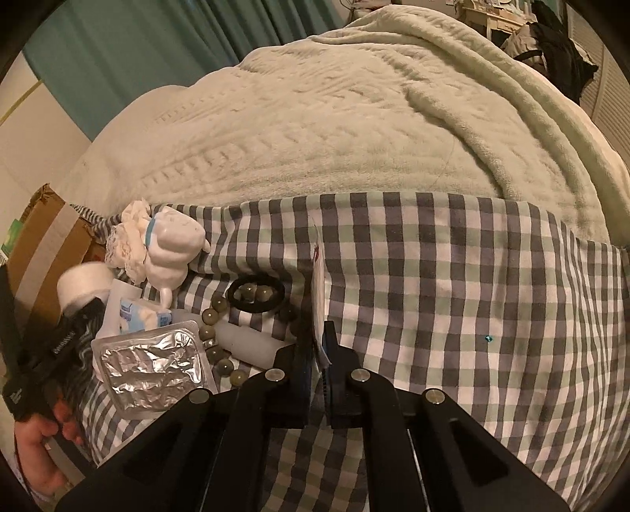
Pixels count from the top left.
Point to the checked cloth, then give the depth in centimetres.
Answer:
(453, 295), 12 centimetres
What depth would a depth sensor at the camera report for the foil blister pack? Give it in centimetres. No need to be exact.
Answer:
13
Which sits closer to the camera, the surface at (453, 352) or the surface at (306, 81), in this frame?
Answer:
surface at (453, 352)
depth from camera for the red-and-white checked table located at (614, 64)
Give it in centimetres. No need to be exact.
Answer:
Not visible.
Give me the range from the camera to the white tube located at (248, 343). Give it in centimetres. No need to be exact.
Answer:
15
